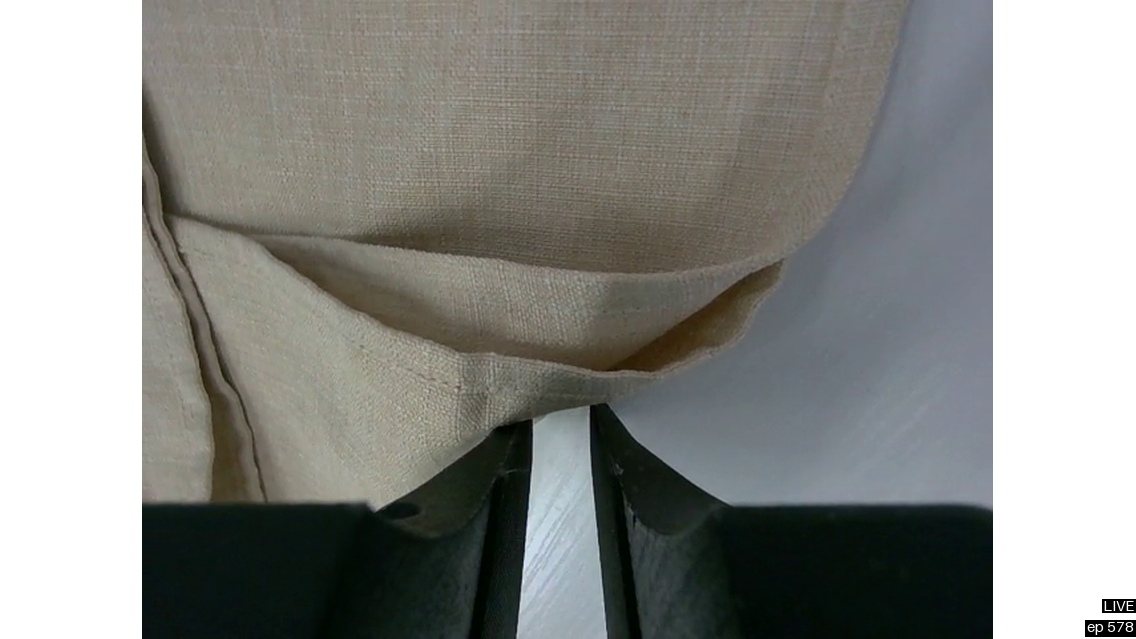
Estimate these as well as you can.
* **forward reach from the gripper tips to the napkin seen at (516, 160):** 3.6 centimeters.
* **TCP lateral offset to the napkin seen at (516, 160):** 1.0 centimeters left.
